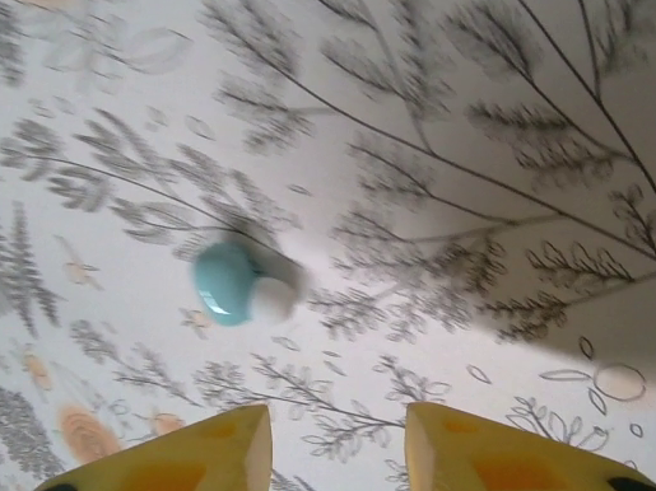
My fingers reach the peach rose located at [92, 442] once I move 10.3 centimeters to the left, 9.6 centimeters down and 8.4 centimeters forward.
